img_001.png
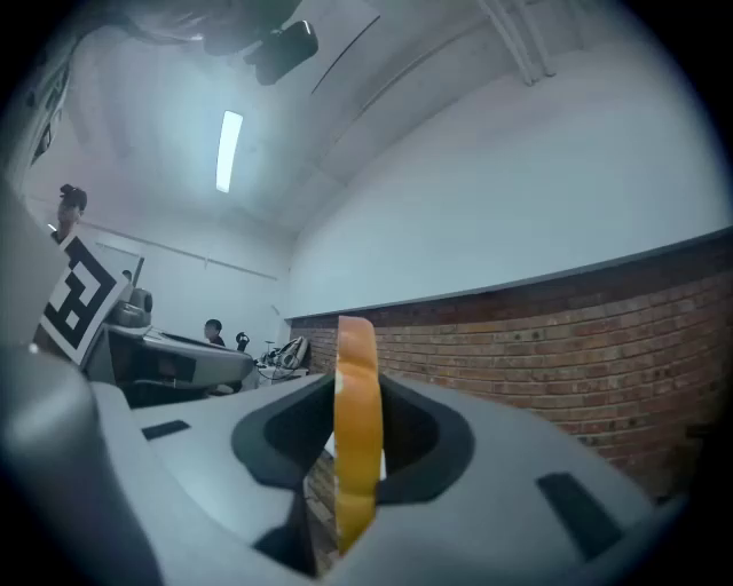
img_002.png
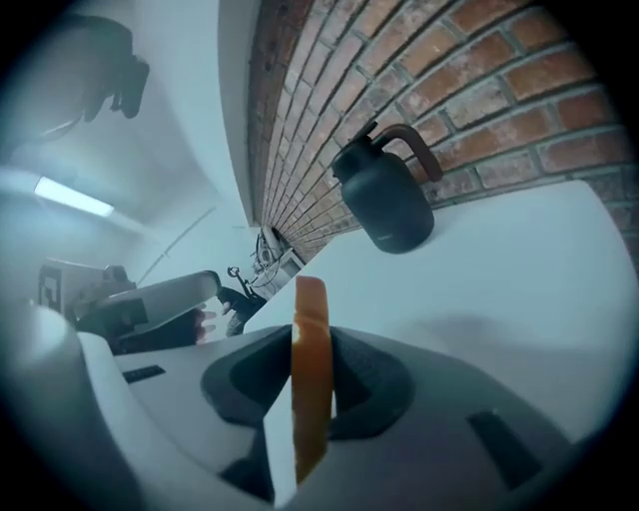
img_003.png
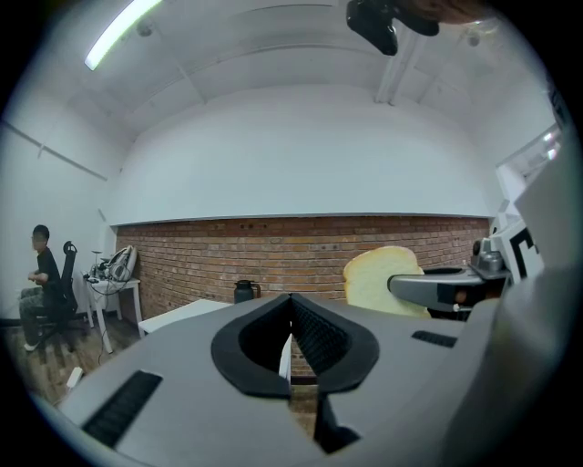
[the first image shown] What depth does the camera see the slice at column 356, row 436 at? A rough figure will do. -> 77 mm
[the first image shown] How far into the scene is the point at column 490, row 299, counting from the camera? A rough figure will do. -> 744 mm
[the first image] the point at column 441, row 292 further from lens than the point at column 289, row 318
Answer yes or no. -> no
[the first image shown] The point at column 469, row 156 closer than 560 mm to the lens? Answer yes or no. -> no
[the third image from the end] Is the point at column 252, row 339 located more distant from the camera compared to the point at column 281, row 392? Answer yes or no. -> yes
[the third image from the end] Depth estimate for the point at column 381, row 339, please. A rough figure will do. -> 1244 mm
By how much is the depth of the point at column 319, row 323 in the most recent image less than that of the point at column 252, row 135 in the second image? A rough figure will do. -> 541 mm
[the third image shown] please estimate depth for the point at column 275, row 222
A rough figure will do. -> 1049 mm
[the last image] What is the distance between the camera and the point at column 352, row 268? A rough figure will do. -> 179 mm
